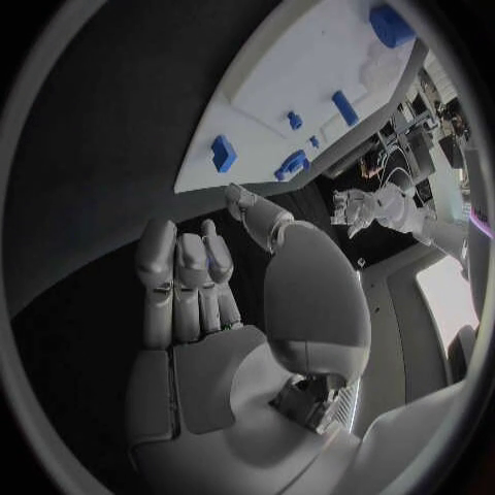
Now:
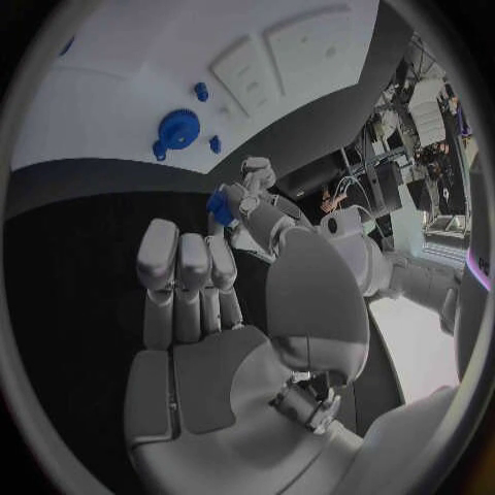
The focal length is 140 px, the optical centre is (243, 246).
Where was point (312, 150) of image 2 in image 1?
[354, 143]
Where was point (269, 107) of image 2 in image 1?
[336, 137]
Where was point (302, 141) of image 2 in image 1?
[348, 142]
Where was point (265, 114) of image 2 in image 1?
[332, 141]
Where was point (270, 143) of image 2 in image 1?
[329, 152]
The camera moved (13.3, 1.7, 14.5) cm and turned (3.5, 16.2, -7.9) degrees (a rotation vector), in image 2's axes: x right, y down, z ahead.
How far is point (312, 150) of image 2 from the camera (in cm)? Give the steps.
Match in image 1: (354, 143)
Lens distortion: too large to triangulate
Estimated depth ≈ 44.6 cm
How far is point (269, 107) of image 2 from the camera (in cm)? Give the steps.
Match in image 1: (336, 137)
Lens distortion: too large to triangulate
Estimated depth ≈ 19.5 cm
